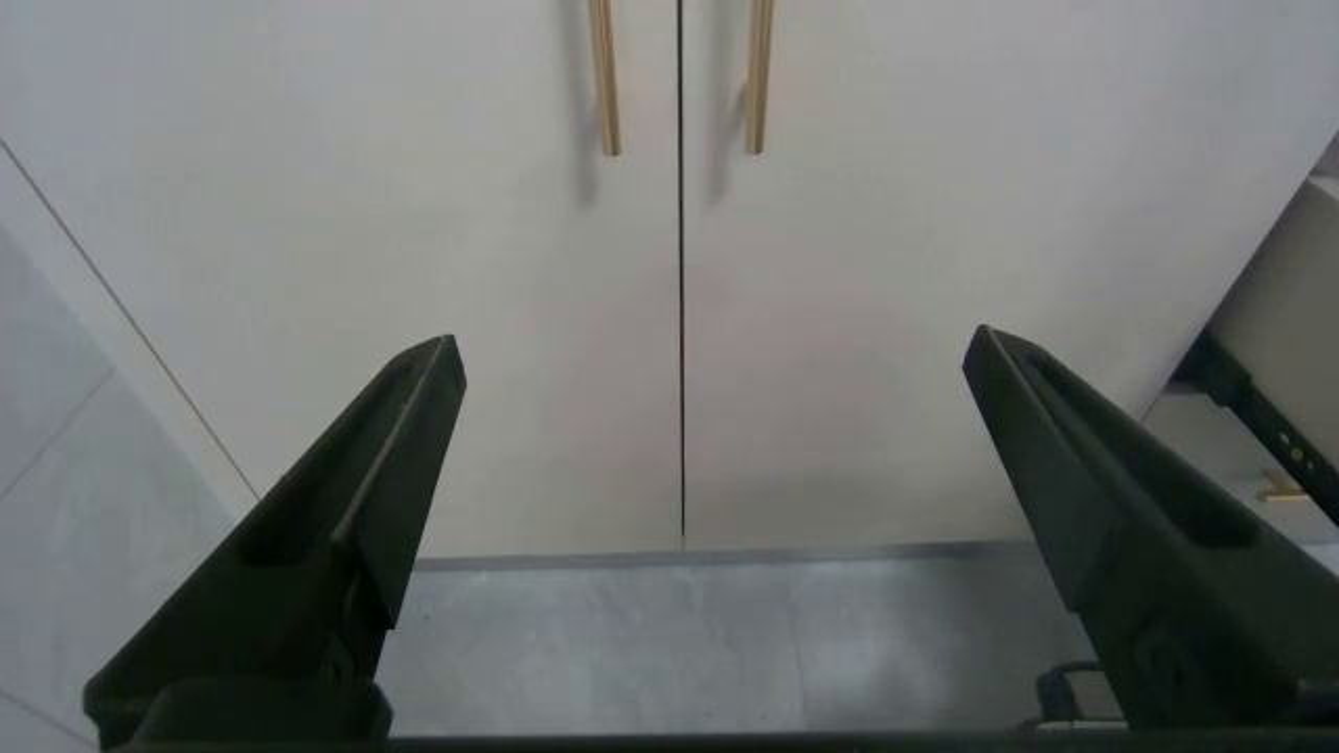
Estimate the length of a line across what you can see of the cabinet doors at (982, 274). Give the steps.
Actual size ≈ 34.7 cm
Edge pixels: (687, 274), (1239, 274)
Size in the image = 1239 - 687 = 552 px
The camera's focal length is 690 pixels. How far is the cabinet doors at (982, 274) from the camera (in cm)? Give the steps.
Distance = focal length · actual size / size in the image = 690 · 34.7 / 552 = 43.4 cm
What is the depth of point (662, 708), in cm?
64.1
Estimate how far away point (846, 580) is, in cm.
71.9
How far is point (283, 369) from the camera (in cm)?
47.2
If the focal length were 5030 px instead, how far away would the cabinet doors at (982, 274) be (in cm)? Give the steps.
Distance = focal length · actual size / size in the image = 5030 · 34.7 / 552 = 316.2 cm
